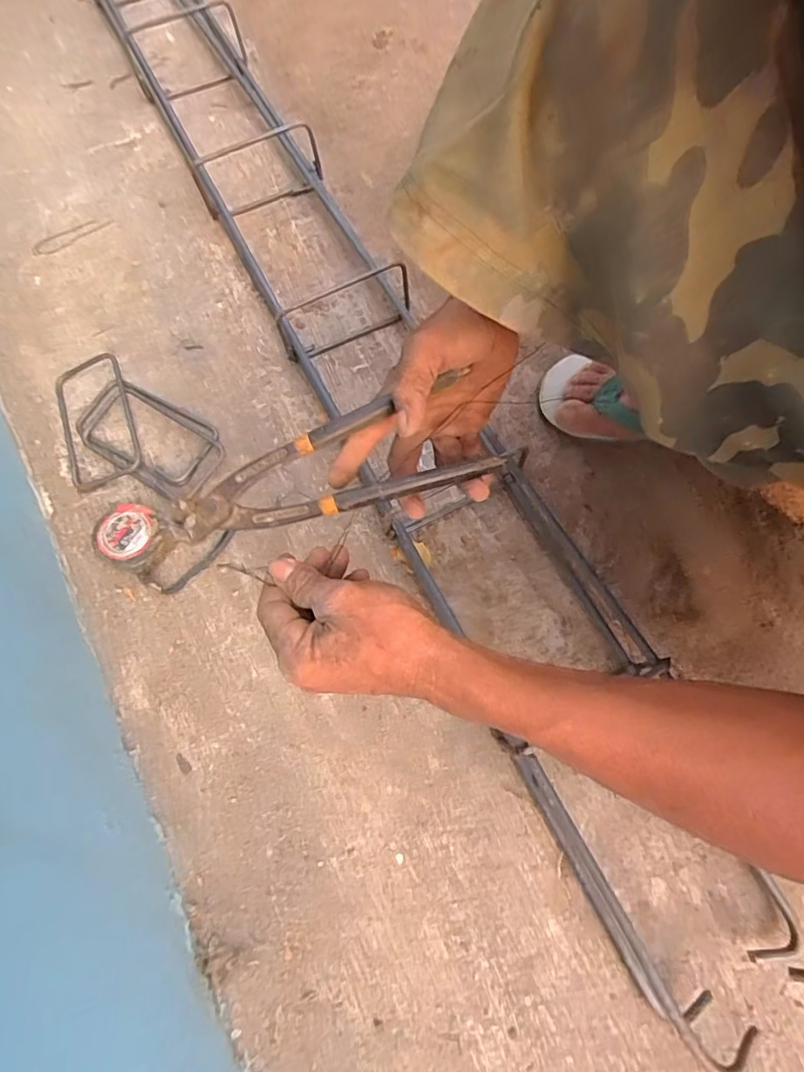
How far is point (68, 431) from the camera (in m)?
0.57
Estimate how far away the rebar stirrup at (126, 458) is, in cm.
57.7
